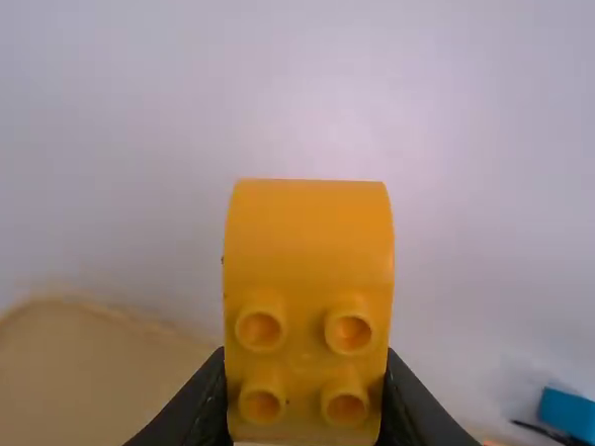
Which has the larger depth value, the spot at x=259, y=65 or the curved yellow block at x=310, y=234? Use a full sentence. Of the spot at x=259, y=65 and the curved yellow block at x=310, y=234, the more remote from the camera is the spot at x=259, y=65.
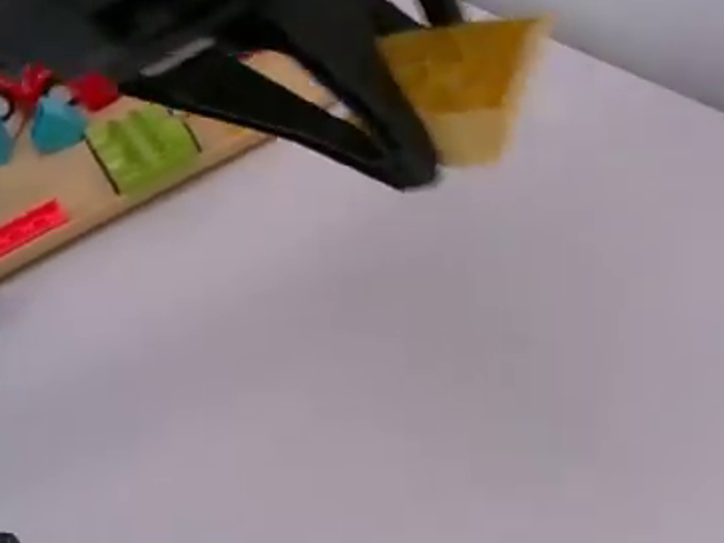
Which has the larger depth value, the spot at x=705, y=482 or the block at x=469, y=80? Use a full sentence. Of the spot at x=705, y=482 and the block at x=469, y=80, the more remote from the camera is the spot at x=705, y=482.
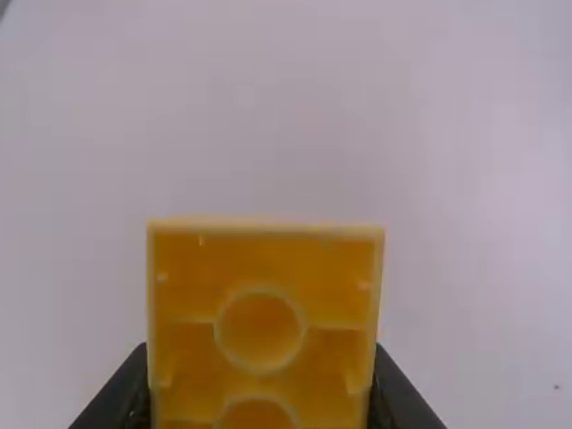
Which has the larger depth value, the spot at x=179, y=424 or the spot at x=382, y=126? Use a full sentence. Of the spot at x=179, y=424 and the spot at x=382, y=126, the more remote from the camera is the spot at x=382, y=126.
